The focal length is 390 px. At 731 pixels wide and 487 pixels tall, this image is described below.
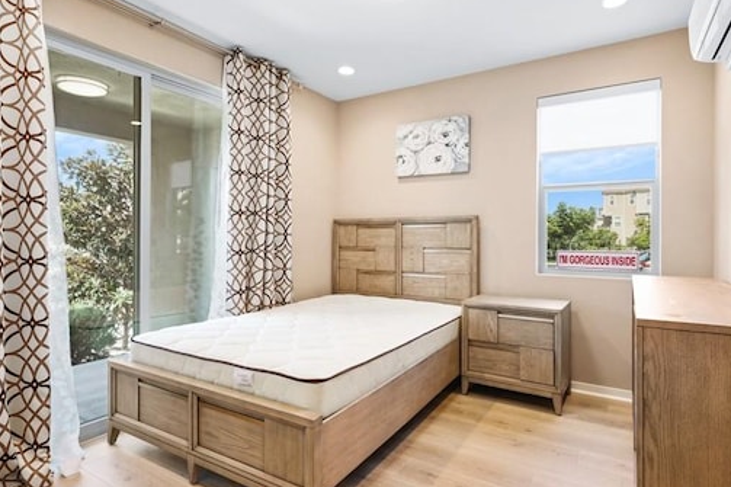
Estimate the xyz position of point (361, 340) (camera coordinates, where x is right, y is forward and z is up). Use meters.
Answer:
(-0.01, 2.18, -0.55)

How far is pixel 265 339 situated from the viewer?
7.36 feet

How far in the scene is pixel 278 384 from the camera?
172 centimetres

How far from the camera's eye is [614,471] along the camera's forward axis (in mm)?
1838

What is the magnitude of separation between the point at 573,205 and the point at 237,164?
2613mm

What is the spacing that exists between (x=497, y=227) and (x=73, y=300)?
2953 millimetres

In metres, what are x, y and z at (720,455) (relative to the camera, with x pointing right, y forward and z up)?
(0.93, 0.91, -0.55)

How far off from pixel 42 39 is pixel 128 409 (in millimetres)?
1949

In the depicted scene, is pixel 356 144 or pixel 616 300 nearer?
pixel 616 300

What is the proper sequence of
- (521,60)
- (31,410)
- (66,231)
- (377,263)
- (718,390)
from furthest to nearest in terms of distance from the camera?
(377,263) → (521,60) → (66,231) → (31,410) → (718,390)

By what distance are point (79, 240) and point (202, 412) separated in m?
1.37

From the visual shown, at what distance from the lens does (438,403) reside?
276 centimetres

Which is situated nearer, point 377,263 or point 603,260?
point 603,260

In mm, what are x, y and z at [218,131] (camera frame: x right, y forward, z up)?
(-1152, 3240, 895)

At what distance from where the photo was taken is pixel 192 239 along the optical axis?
10.3 ft

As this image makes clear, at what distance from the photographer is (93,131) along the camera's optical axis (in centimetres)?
256

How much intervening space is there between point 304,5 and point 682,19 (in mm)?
2425

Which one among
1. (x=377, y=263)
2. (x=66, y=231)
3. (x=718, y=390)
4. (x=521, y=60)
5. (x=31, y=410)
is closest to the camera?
(x=718, y=390)

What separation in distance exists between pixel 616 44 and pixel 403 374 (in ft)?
9.07

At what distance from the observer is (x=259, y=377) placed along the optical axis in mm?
1773

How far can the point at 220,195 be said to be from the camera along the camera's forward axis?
122 inches

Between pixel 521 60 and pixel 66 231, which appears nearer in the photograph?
pixel 66 231

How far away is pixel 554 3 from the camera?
87.9 inches
